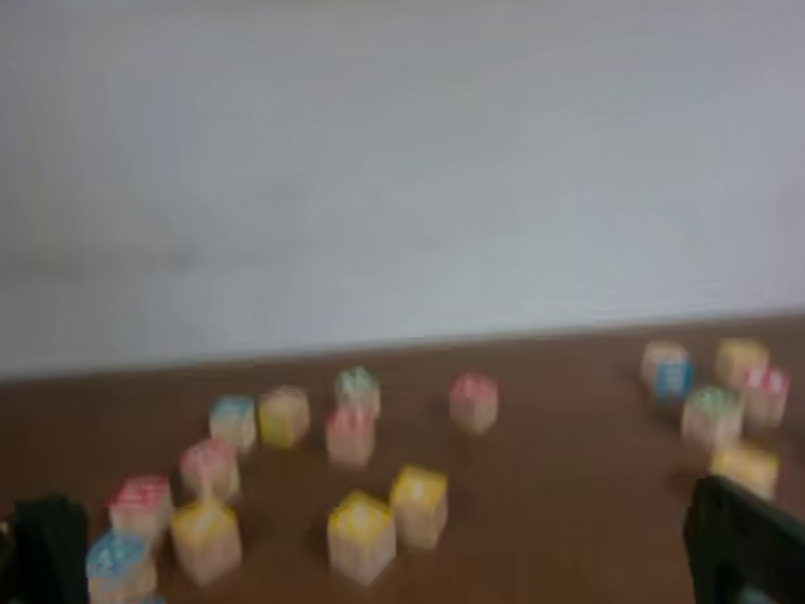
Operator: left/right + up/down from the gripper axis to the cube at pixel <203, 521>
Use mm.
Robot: left by 103 / down by 199
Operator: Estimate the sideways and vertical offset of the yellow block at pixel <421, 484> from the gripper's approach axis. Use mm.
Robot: right by 34 / down by 191
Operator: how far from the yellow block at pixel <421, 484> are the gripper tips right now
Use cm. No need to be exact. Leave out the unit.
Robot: 29
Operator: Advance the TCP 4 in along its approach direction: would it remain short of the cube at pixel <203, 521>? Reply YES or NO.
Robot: YES
